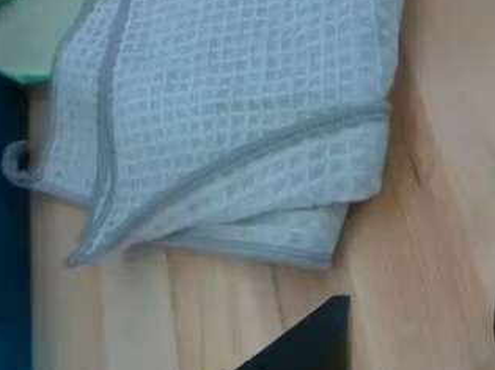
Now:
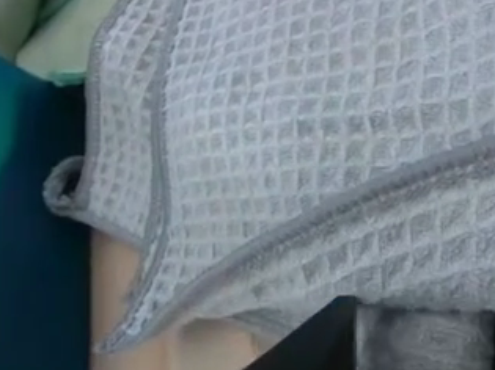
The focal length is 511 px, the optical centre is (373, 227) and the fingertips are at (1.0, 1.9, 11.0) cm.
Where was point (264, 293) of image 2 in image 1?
[197, 209]
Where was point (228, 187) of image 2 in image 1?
[165, 149]
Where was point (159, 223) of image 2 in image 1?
[107, 181]
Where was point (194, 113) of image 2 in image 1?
[138, 99]
